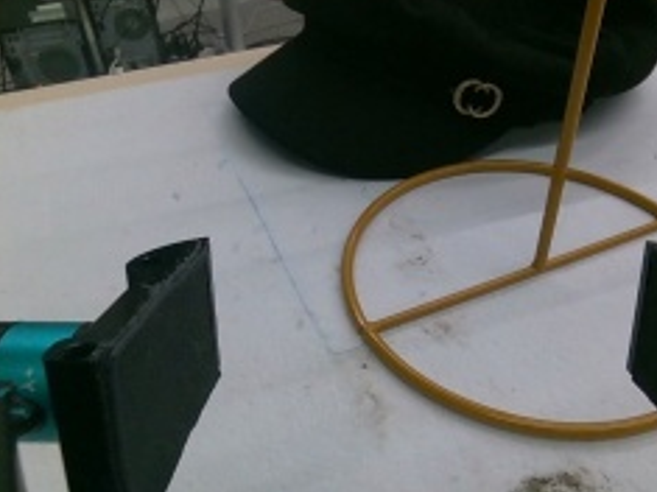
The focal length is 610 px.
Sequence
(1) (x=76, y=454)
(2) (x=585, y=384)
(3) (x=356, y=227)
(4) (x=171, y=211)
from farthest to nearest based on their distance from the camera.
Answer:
(4) (x=171, y=211) → (3) (x=356, y=227) → (2) (x=585, y=384) → (1) (x=76, y=454)

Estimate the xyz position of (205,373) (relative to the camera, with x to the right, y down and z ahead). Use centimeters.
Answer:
(-2.0, 2.1, 10.2)

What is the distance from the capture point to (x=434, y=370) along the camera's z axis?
218 millimetres

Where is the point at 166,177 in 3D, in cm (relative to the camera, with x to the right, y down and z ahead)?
(-8.4, -3.6, 32.4)

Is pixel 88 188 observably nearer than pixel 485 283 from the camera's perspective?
No

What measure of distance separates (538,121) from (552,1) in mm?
67

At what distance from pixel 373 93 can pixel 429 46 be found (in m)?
0.04

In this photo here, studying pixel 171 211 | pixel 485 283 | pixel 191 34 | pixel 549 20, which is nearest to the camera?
pixel 485 283

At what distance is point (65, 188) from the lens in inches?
12.66

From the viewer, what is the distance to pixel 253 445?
0.20m

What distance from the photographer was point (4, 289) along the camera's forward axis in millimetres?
265

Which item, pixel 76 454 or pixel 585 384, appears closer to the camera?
pixel 76 454

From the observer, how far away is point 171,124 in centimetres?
36.7

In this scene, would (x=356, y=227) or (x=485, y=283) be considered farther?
(x=356, y=227)

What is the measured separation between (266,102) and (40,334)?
27.9 centimetres

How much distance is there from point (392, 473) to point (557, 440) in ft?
0.18

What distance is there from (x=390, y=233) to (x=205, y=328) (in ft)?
0.61

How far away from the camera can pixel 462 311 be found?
23.9cm

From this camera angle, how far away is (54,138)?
0.36m

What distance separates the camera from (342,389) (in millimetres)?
214

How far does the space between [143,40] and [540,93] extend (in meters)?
1.48

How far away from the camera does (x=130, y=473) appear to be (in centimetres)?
7.5

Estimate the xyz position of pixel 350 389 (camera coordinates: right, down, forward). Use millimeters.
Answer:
(8, 51, 214)
